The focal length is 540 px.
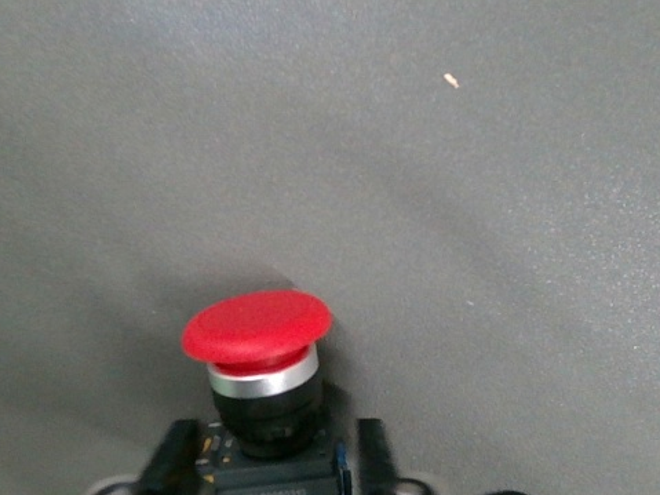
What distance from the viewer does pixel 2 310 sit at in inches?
6.10

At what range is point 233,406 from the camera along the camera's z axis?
13.2 cm

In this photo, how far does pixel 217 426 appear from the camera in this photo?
0.150m

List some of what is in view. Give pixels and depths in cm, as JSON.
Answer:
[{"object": "red button", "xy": [258, 346], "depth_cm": 12.6}]

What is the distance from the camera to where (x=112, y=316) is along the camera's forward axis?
0.512ft

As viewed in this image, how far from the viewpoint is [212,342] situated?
12.8 cm

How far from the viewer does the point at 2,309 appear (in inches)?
6.10

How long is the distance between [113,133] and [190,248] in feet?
0.126

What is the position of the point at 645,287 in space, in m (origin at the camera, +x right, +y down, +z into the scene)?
(0.092, 0.012, 0.157)

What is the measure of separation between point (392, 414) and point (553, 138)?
9.2cm

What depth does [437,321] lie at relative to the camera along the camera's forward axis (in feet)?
0.517

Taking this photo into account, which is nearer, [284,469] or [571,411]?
[284,469]

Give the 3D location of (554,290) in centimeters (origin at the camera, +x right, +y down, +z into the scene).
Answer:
(6.5, 1.3, 15.7)

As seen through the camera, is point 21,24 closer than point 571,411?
Yes

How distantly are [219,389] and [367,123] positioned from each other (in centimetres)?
8.1

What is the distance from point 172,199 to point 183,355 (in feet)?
0.153

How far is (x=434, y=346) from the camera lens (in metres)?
0.159
